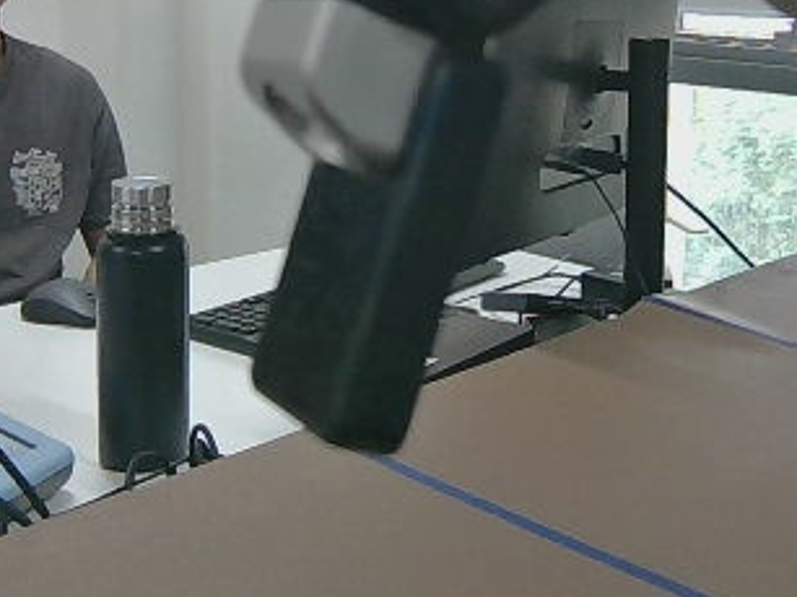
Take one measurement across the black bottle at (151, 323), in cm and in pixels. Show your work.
Physical size ≈ 6.3 cm
Edge pixels: (99, 325), (182, 323)
Size in pixels = √((182 - 99)² + (325 - 323)²) = 83 px
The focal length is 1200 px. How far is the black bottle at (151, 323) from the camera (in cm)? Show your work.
Distance = focal length × physical size / size in pixels = 1200 × 6.3 / 83 = 91.1 cm
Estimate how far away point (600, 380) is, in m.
0.88
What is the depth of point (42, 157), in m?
1.71
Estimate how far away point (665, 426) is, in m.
0.80
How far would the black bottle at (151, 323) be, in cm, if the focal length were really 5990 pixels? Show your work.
Distance = focal length × physical size / size in pixels = 5990 × 6.3 / 83 = 454.7 cm
